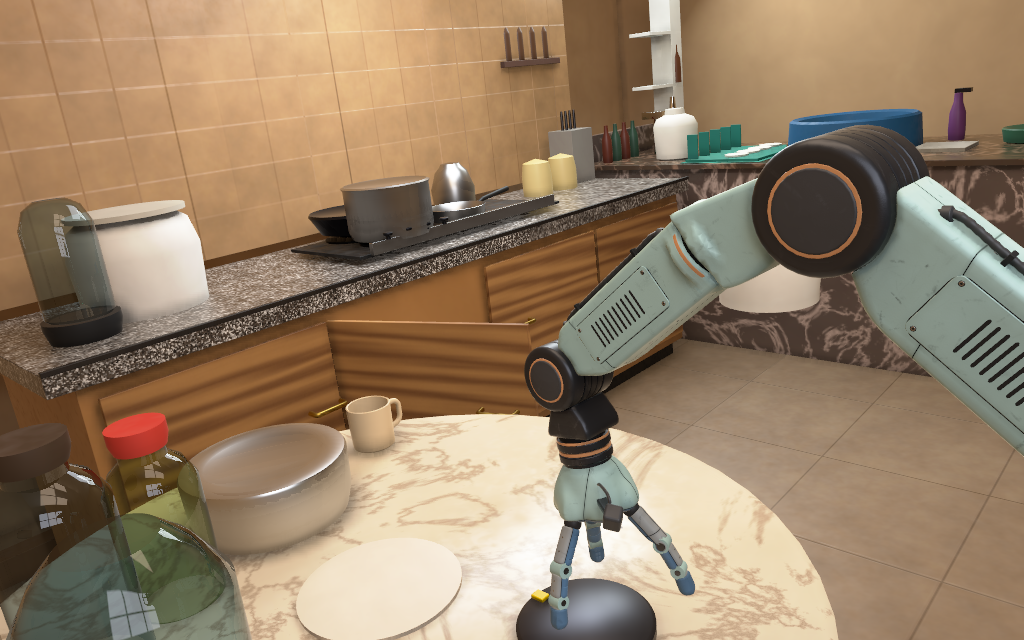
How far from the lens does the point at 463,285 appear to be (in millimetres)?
2840

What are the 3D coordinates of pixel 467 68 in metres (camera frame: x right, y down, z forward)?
(-0.218, -1.235, 3.768)

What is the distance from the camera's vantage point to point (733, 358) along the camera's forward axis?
395.1cm

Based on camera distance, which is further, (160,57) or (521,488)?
(160,57)

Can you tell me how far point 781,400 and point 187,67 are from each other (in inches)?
108.74

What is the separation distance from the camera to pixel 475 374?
2.243 meters

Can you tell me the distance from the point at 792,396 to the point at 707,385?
0.393m

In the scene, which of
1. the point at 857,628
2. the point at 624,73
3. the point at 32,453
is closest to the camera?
the point at 32,453

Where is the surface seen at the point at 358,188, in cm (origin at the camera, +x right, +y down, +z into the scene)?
(-55.5, -47.5, 277.2)

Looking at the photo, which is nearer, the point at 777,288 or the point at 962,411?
the point at 777,288

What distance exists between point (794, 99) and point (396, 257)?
3231 mm

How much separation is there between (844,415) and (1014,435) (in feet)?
9.549

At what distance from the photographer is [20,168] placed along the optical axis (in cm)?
242.9

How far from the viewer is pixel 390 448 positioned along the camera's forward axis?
1567mm

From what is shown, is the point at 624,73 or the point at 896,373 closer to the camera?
the point at 896,373

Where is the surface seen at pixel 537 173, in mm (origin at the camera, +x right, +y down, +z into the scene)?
(125, -720, 3773)

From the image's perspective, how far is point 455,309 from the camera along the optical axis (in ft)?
9.268

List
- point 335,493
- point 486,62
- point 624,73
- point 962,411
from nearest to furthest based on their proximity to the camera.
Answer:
point 335,493 → point 962,411 → point 486,62 → point 624,73

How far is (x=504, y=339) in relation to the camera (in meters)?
2.170

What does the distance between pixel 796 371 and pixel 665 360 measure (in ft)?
2.149

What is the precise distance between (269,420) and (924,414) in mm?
2553

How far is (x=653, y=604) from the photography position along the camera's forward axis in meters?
1.022

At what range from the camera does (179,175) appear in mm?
2799
